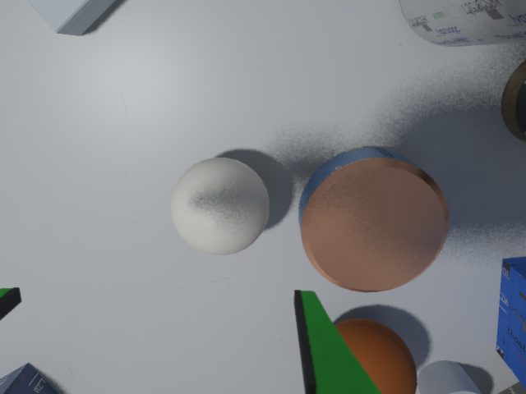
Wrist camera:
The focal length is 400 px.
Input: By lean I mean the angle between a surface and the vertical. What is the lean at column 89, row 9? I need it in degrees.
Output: Approx. 0°
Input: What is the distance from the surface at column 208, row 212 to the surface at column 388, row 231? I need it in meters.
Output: Approx. 0.10 m
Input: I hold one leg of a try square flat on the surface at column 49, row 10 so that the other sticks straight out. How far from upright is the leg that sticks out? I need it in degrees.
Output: Approx. 0°
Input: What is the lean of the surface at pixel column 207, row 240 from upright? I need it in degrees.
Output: Approx. 68°
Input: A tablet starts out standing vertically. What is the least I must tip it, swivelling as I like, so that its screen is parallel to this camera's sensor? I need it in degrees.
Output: Approx. 71°
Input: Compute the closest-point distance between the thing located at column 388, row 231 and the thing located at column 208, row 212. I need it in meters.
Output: Approx. 0.02 m
